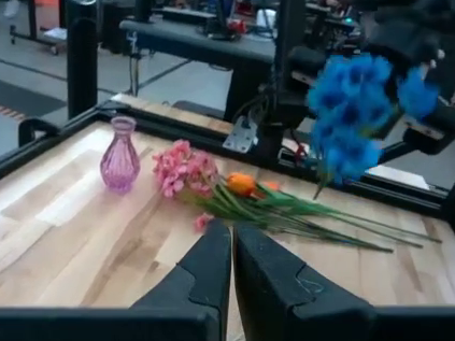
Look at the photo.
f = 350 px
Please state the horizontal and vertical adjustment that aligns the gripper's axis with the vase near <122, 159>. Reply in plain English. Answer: You'd move 5.1in left and 4.1in down.
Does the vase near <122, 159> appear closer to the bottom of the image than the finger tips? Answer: No.
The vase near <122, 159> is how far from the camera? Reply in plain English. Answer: I'd estimate 20.8in.
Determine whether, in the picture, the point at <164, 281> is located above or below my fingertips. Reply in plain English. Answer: In the picture, the point at <164, 281> is below the fingertips.
